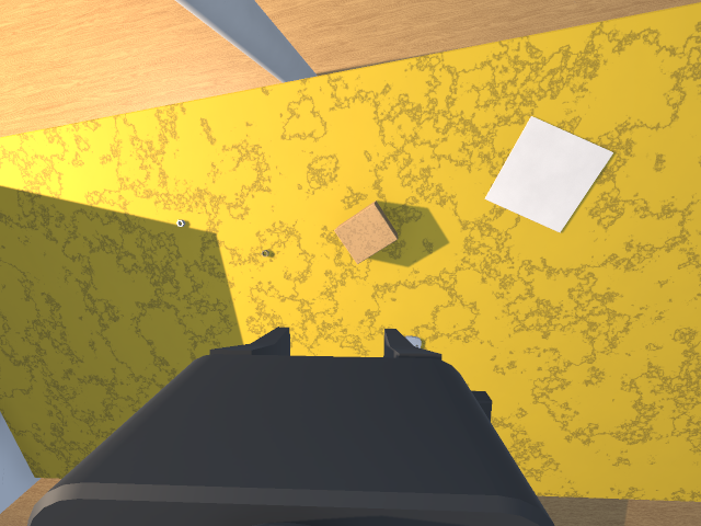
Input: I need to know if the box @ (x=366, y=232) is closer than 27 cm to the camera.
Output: no
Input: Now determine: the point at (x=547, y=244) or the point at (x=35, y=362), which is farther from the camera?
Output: the point at (x=35, y=362)
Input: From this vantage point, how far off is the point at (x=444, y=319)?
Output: 45.1 cm
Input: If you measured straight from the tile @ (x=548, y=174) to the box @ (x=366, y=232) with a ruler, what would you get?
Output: 23.0 cm
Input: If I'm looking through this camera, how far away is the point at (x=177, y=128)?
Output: 42.5 cm
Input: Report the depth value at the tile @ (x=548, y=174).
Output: 37.7 cm
